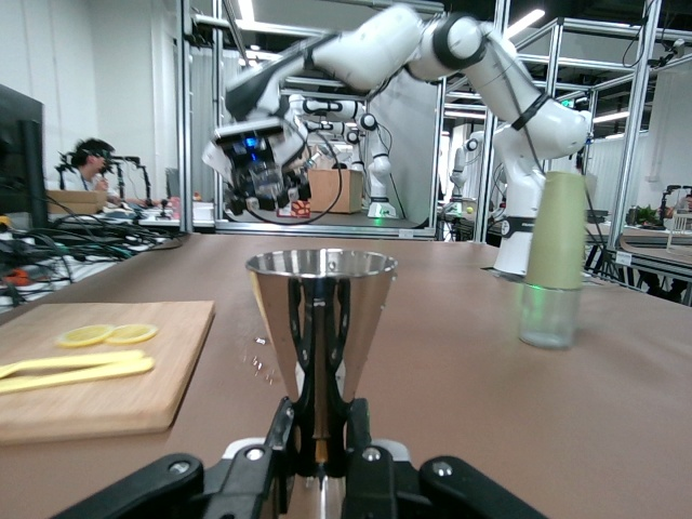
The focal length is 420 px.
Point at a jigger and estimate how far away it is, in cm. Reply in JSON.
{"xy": [320, 296], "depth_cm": 11.4}
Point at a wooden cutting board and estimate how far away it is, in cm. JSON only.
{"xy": [137, 402], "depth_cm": 34.2}
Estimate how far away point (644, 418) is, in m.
0.390
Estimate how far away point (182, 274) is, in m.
0.924
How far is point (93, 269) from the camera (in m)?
0.941
